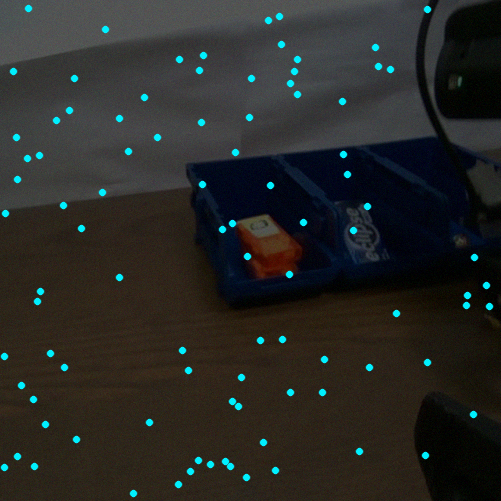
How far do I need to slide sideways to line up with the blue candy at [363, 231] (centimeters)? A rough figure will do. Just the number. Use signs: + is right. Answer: +14
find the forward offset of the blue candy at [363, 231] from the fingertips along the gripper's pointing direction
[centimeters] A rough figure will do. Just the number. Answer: 32
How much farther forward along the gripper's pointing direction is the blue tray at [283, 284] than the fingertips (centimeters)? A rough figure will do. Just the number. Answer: 26
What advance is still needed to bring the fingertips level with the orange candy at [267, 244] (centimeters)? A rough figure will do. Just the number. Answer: 29
